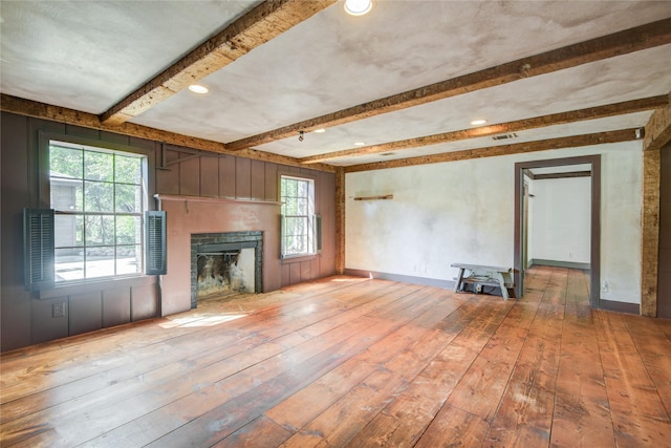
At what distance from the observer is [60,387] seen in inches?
90.8

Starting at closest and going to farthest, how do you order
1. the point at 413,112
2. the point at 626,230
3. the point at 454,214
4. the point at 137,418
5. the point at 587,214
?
the point at 137,418 → the point at 413,112 → the point at 626,230 → the point at 454,214 → the point at 587,214

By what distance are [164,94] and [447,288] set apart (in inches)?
200

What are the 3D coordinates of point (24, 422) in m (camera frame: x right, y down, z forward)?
(-1.96, 1.25, 1.91)

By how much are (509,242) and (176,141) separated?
524 centimetres

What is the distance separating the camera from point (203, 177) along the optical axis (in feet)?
14.6

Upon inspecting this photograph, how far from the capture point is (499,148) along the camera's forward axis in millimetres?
4945

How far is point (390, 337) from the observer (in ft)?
10.7

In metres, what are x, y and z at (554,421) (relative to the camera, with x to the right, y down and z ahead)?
(1.40, 1.26, 1.93)

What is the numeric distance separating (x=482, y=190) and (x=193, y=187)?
4.63 meters

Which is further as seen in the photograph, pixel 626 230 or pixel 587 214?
pixel 587 214

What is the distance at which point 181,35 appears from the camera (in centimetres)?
187

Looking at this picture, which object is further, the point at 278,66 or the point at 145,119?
the point at 145,119

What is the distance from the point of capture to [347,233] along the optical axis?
6.87 metres

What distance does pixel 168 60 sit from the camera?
2.17 m

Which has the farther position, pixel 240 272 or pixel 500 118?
pixel 240 272

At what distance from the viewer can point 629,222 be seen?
4141mm

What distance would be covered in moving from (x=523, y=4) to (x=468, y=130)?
2.50m

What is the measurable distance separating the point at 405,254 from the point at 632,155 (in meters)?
3.61

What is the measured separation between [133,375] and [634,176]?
623 centimetres

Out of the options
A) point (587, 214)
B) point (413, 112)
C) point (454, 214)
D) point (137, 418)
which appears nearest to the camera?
point (137, 418)

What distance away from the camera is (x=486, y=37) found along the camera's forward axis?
74.4 inches

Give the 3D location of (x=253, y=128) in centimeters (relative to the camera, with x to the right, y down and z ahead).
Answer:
(-105, -122, 386)
